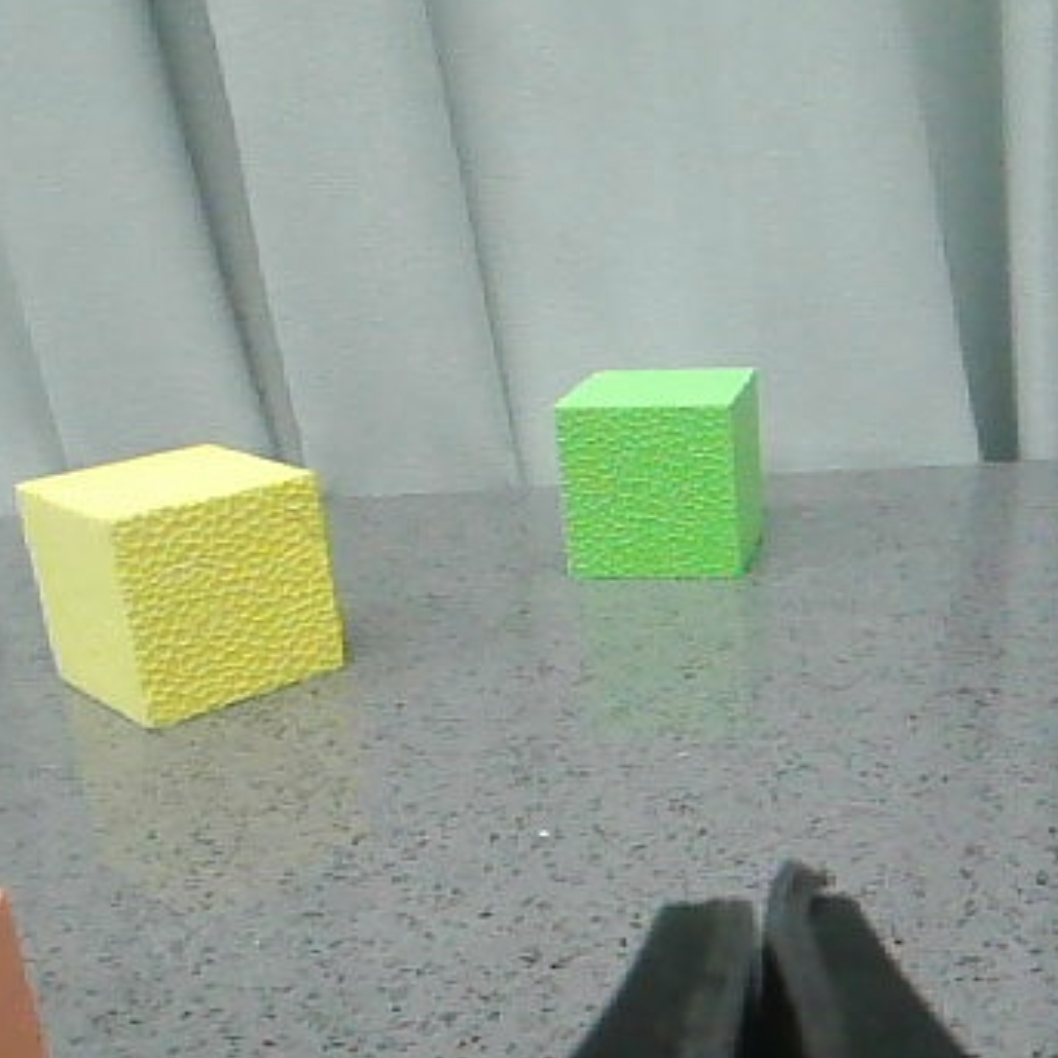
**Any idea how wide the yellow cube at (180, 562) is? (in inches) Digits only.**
3.3

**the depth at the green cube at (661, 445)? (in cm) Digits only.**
50.0

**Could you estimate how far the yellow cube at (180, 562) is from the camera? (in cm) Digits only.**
40.7

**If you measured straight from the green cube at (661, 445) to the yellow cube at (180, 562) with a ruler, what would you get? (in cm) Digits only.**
16.0

